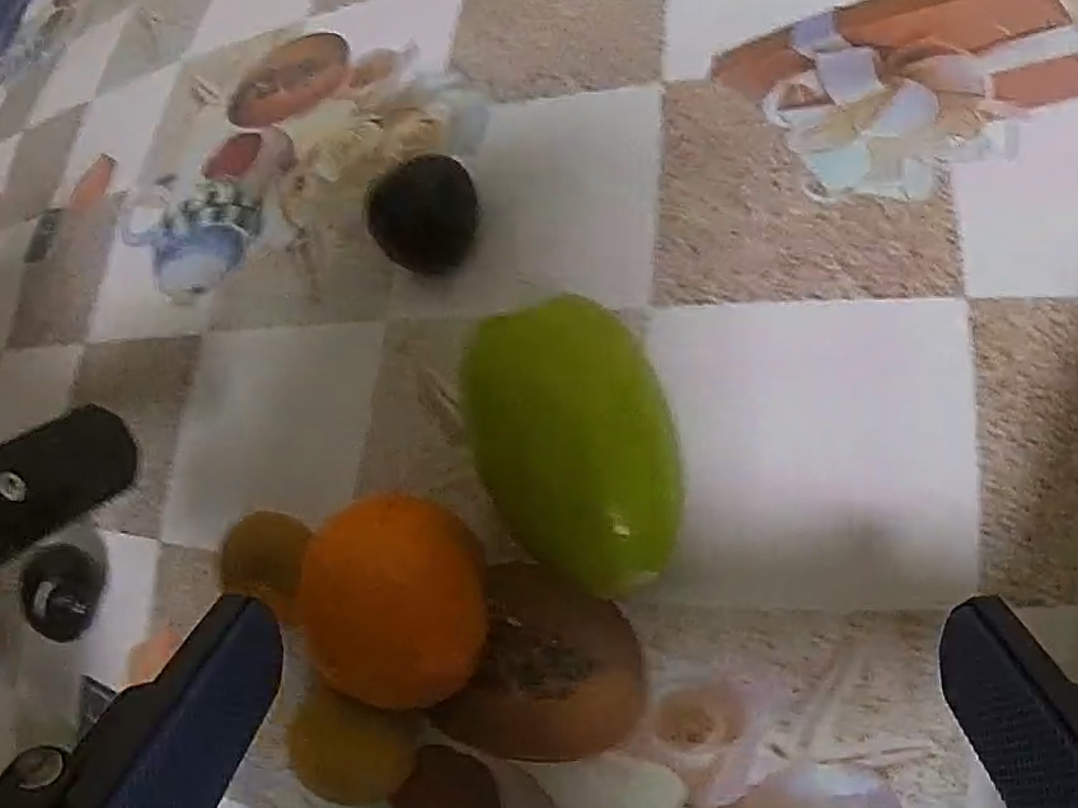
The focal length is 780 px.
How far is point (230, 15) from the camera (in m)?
0.265
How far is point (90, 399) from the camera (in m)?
0.216
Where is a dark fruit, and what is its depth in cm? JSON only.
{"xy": [421, 206], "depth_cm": 16.9}
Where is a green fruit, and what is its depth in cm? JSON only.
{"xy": [562, 402], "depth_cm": 12.7}
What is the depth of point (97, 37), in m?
0.311
